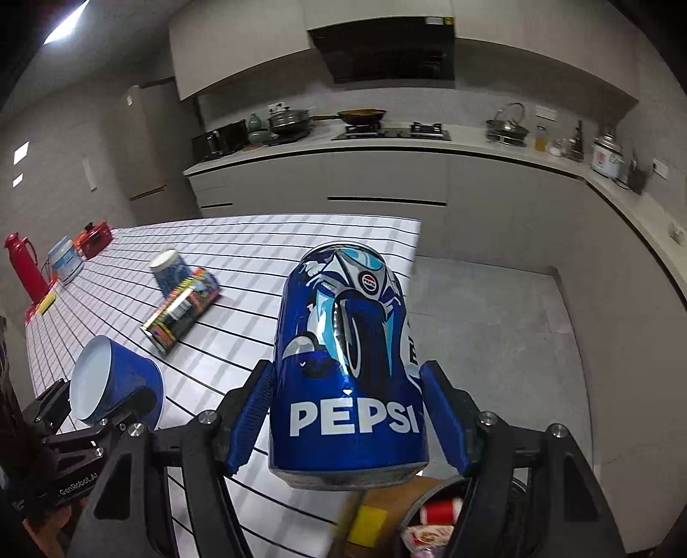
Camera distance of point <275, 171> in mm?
It's roughly 1591 millimetres from the lens.
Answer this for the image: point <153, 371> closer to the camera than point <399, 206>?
yep
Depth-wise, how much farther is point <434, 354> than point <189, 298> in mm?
893 millimetres more distance.
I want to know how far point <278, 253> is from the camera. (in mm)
That's 416 millimetres.
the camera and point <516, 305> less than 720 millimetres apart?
nope
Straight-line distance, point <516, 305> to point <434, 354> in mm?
~634 millimetres
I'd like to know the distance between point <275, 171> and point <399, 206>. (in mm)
approx 858 millimetres
